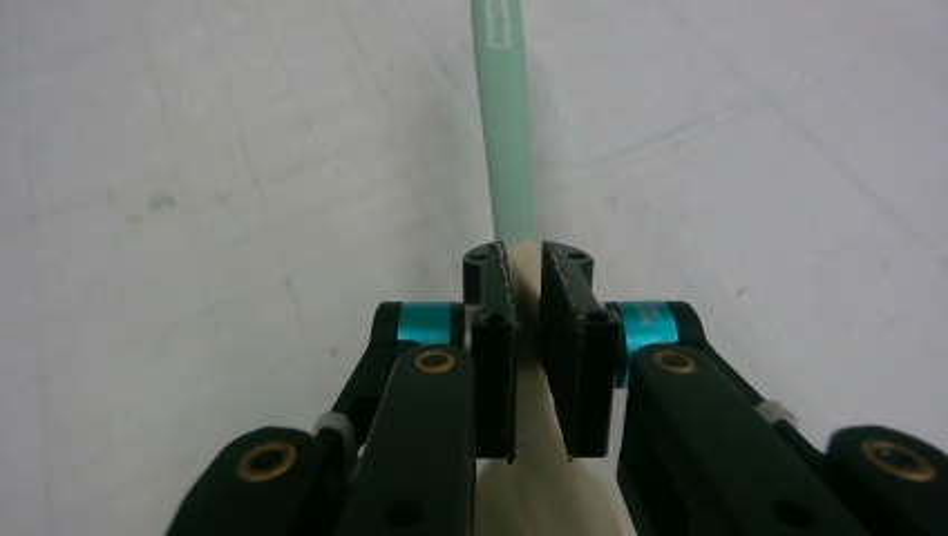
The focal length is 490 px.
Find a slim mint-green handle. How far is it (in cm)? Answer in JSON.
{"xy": [508, 135], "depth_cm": 11.8}
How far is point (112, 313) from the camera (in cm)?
14.6
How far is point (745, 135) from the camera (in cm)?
17.4
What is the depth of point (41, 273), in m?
0.153
